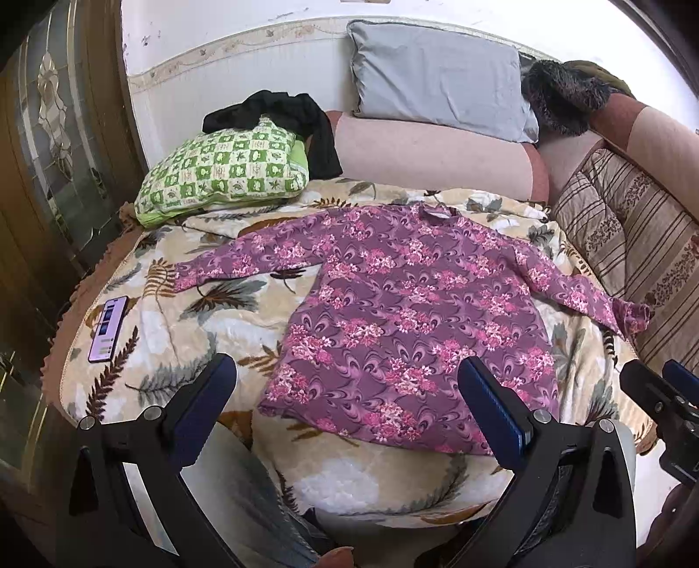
For the leaf-print blanket @ (184,332) versus the black garment @ (288,109), closer to the camera is the leaf-print blanket.
The grey pillow @ (437,79) is more remote from the camera than the spot at pixel (249,306) by 17.6 cm.
From the lens, the green checked pillow @ (223,171) is about 57.3 cm away.
The z-distance from the camera to the spot at pixel (377,517) is 25.1 cm.
The image puts the spot at pixel (399,100) at a depth of 66.9 cm.
The distance between the lens and the spot at pixel (532,183) is 65.6 cm.
